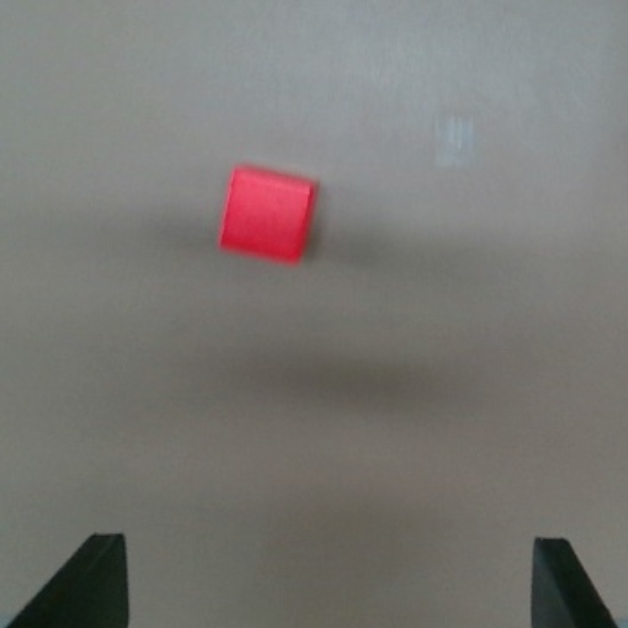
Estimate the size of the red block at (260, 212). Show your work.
True size: about 5.2 cm
Endpoints: (226, 206), (310, 223)
Size in the image = sqrt((310 - 226)^2 + (223 - 206)^2) = 86 px
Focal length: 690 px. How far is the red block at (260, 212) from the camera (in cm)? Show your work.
Distance = focal length * true size / size in the image = 690 * 5.2 / 86 = 41.7 cm
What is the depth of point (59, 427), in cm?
48.2
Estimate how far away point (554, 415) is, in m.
0.487
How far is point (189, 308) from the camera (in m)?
0.465
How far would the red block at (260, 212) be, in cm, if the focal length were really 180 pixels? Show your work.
Distance = focal length * true size / size in the image = 180 * 5.2 / 86 = 10.9 cm
